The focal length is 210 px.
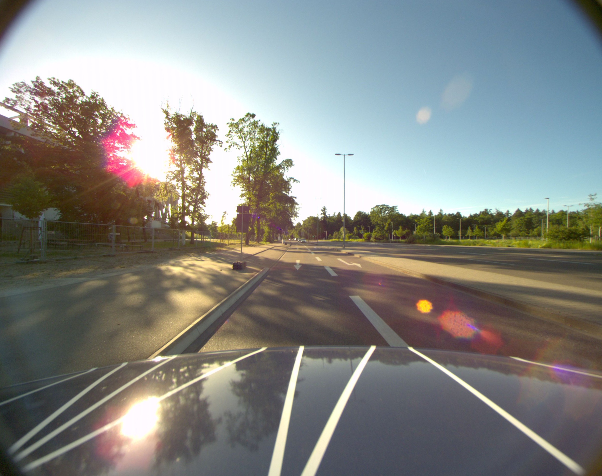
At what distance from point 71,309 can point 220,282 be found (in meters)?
3.64

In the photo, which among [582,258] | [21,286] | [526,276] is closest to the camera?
[21,286]

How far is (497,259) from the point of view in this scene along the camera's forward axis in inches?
535

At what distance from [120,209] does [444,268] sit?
1374 inches

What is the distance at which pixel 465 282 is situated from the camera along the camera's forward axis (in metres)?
6.59

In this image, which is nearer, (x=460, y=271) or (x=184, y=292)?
(x=184, y=292)

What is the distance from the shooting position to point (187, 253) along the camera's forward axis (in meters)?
17.9

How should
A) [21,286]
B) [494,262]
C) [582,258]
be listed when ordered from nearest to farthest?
[21,286], [494,262], [582,258]

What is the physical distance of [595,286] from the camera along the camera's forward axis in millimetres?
6381

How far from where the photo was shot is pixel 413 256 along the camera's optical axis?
16.9 meters

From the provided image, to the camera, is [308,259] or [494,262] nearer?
[494,262]

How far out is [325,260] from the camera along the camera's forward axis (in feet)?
50.6

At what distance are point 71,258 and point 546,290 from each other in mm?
21476

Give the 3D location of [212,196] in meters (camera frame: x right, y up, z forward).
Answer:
(-13.69, 6.60, 32.18)

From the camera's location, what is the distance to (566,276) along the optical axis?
26.5 feet

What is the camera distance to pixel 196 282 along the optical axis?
24.2 feet

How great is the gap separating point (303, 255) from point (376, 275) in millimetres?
11442

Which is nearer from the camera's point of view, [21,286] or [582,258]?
[21,286]

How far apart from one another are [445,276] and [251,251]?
1813 cm

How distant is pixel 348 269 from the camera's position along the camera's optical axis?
10.7 meters

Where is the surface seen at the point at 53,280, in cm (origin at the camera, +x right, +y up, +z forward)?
(-851, -136, 722)

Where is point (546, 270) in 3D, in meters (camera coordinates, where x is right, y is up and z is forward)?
(10.81, -1.33, 9.34)

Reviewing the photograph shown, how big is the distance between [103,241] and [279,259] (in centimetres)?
2095
